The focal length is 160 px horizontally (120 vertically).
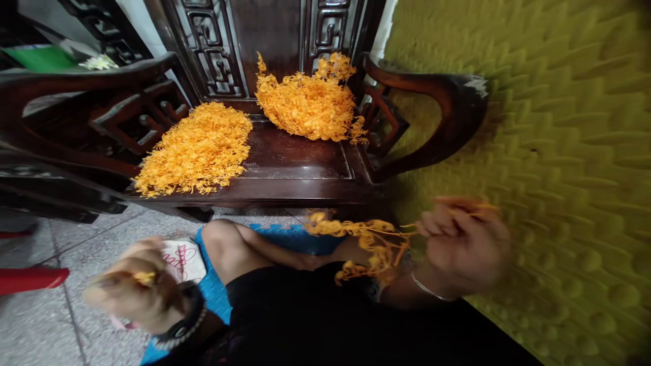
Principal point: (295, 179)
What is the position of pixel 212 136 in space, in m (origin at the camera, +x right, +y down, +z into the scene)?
(-0.199, -0.138, 0.385)

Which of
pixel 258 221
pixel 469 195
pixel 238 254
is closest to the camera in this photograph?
pixel 469 195

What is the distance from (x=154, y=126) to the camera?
0.42 metres

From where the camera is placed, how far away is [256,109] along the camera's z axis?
62.1cm

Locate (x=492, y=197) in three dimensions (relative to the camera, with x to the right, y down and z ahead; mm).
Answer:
(271, 31, 221)

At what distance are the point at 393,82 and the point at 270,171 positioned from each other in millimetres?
359

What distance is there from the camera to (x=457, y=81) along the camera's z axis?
0.636 ft

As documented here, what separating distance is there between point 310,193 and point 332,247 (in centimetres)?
38.9

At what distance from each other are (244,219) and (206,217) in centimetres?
14.6

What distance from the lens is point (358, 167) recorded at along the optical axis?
17.25 inches

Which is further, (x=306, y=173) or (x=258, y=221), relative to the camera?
(x=258, y=221)

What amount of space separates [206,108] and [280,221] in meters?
0.60

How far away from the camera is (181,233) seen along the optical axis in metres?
0.63

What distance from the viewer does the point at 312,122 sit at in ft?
1.46

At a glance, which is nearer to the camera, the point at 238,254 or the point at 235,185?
the point at 235,185

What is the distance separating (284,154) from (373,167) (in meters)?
0.25

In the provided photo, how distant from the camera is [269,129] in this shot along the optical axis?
567 mm

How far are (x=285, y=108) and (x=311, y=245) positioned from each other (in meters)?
0.61

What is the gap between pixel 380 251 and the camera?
0.29 meters

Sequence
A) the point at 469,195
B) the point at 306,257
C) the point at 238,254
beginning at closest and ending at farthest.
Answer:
the point at 469,195, the point at 238,254, the point at 306,257

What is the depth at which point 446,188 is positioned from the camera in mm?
304

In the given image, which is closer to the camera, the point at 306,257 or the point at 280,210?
the point at 306,257

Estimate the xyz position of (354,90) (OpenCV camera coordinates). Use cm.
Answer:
(19.0, -38.4, 51.5)
